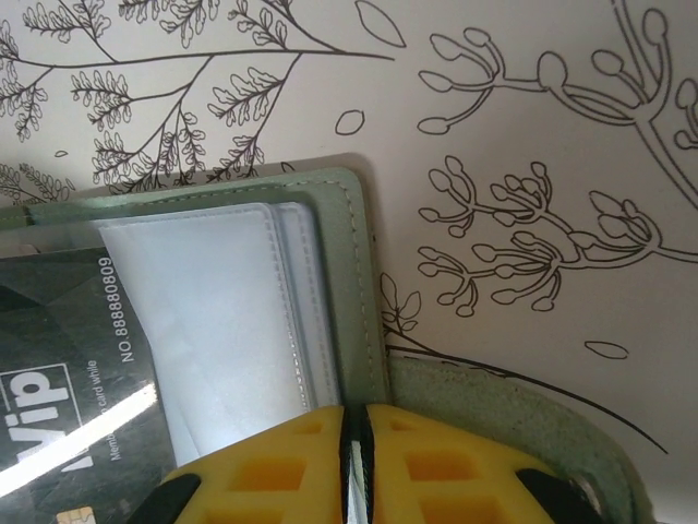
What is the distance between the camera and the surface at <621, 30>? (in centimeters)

6.1 cm

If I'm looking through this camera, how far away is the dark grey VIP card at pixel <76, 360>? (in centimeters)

10.6 cm

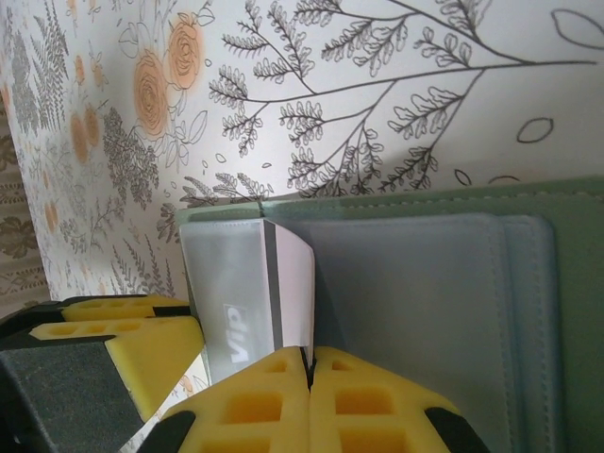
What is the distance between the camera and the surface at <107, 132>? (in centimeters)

24.2 cm

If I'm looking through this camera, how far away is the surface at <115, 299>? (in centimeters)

18.5 cm

